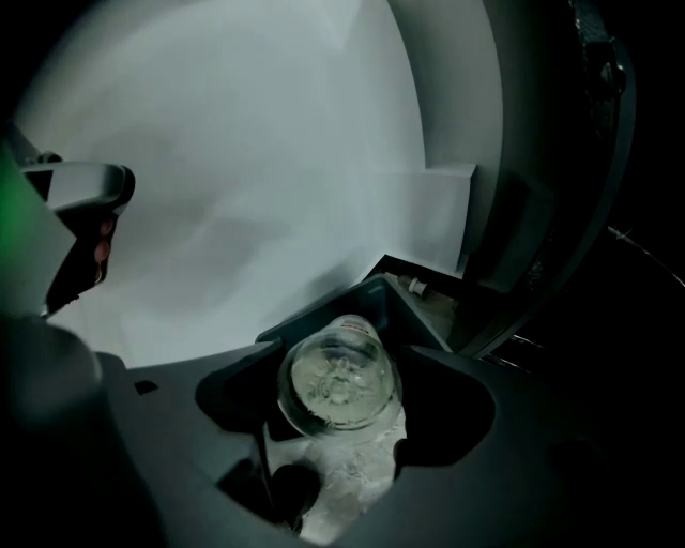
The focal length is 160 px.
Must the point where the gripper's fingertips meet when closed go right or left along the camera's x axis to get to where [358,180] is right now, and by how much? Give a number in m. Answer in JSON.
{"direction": "right", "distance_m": 0.049}

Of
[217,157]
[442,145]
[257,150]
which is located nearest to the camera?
[217,157]

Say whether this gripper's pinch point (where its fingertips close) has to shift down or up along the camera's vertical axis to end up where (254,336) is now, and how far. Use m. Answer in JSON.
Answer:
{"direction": "down", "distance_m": 0.094}

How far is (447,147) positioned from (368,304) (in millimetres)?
419

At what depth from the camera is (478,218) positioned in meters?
0.361

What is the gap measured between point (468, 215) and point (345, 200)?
35.0 cm

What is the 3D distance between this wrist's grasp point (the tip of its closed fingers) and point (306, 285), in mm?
287

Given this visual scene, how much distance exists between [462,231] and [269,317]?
0.500 m

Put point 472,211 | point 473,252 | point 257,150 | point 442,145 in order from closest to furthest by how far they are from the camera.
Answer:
point 257,150 < point 442,145 < point 472,211 < point 473,252

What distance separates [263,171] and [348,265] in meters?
0.324

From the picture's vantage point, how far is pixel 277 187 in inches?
10.17

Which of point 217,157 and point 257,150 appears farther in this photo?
point 257,150

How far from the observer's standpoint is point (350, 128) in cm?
31.1

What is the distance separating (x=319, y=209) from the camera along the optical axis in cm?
34.0

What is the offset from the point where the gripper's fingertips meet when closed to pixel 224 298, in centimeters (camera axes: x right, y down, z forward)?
(-20.1, -0.2, 14.0)

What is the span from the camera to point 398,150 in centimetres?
31.4

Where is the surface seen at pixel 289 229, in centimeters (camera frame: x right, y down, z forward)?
(-10.3, -7.8, 30.4)

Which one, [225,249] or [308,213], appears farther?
[308,213]

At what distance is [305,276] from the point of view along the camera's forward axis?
0.373 metres

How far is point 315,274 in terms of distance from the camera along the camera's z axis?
15.42 inches

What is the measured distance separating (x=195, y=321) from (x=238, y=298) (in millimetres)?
88

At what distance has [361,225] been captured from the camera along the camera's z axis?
17.97 inches

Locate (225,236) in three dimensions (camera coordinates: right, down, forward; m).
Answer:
(-0.185, -0.053, 0.222)

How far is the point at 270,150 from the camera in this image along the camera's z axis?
8.78 inches

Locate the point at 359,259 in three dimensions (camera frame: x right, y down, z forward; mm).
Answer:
(54, -31, 500)

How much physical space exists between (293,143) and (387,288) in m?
0.315

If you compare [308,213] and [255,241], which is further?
[308,213]
